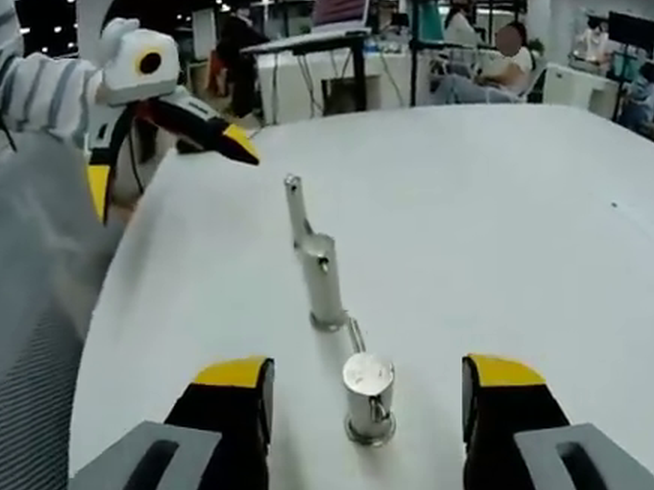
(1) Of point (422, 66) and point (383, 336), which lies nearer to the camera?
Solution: point (383, 336)
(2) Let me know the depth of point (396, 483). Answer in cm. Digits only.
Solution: 12.2
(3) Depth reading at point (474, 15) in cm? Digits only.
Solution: 390.5
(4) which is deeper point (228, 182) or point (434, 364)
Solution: point (228, 182)
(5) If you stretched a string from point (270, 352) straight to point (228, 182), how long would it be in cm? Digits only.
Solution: 27.4
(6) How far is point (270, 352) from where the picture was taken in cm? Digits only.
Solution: 19.5
